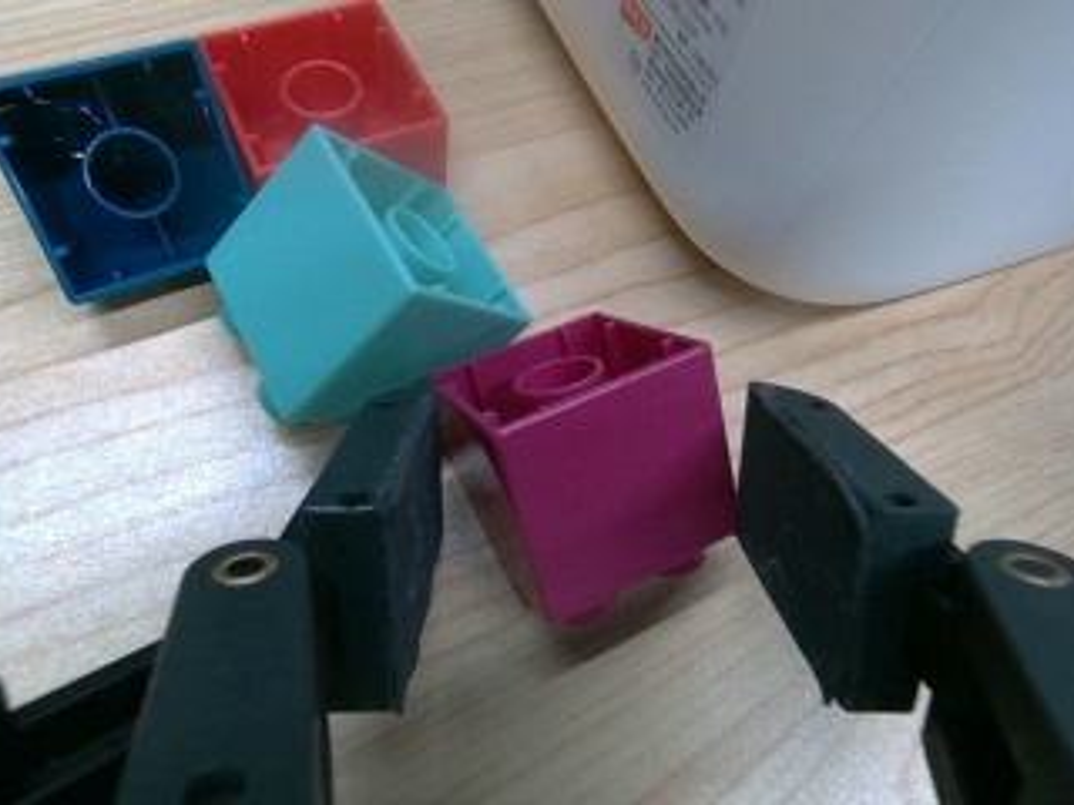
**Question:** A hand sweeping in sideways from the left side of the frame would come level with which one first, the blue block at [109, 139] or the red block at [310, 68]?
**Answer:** the blue block

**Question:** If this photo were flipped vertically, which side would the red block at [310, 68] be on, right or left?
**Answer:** left

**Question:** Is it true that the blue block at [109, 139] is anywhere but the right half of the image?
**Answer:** yes

